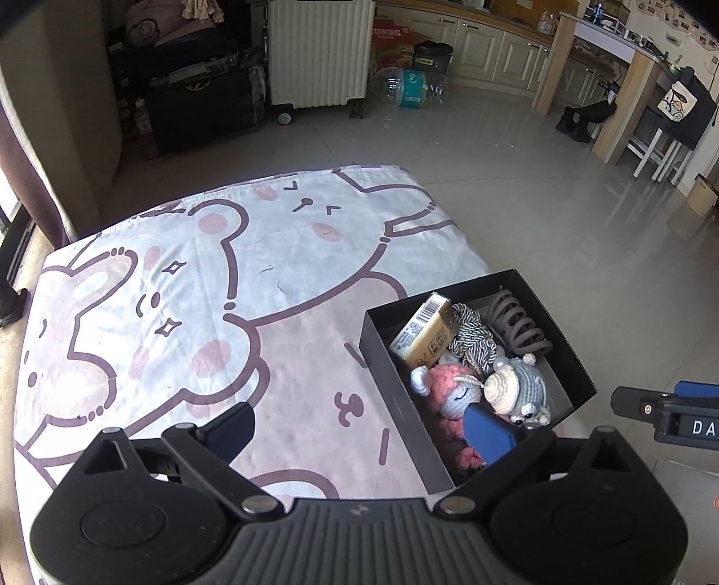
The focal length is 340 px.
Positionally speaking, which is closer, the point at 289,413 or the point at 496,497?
the point at 496,497

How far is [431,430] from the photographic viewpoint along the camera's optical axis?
1.039ft

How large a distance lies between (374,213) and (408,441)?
345mm

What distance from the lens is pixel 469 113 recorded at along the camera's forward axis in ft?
4.141

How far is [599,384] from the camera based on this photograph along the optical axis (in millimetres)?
569

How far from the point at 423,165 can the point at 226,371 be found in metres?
0.868

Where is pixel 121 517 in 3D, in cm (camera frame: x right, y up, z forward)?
(-4.8, -3.8, 4.6)

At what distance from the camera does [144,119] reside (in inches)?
29.11

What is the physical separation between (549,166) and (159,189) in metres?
1.391

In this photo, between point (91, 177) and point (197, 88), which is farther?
point (197, 88)

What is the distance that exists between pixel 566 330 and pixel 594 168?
116.1cm

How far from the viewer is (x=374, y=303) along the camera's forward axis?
402 millimetres

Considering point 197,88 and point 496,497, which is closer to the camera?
point 496,497

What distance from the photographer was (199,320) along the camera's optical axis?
0.367 meters

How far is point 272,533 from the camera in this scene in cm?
5.2

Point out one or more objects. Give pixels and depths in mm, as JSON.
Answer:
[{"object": "yellow carton", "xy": [425, 335], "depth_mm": 309}, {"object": "black open box", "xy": [396, 405], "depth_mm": 304}, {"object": "white radiator", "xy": [317, 49], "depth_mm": 816}, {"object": "grey-blue crochet doll", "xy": [523, 389], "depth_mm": 269}, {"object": "pink crochet toy", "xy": [449, 396], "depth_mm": 296}, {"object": "bear-print sheet", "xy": [202, 293], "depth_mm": 389}]

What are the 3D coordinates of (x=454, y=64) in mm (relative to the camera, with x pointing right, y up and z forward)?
(528, 1492, 1404)

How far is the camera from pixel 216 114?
844 mm
